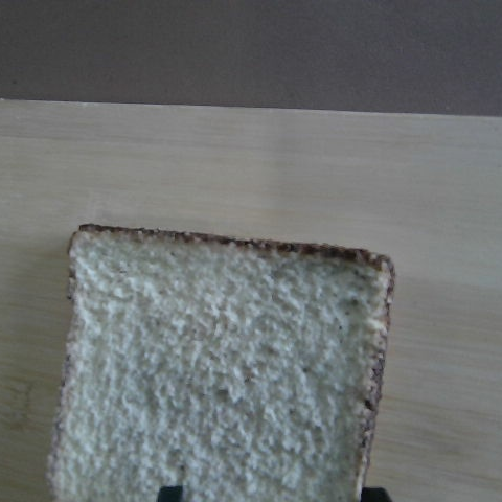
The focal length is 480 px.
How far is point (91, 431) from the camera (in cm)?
17.1
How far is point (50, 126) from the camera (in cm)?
19.8
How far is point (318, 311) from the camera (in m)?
0.156
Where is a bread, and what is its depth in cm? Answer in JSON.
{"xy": [224, 363], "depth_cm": 16.3}
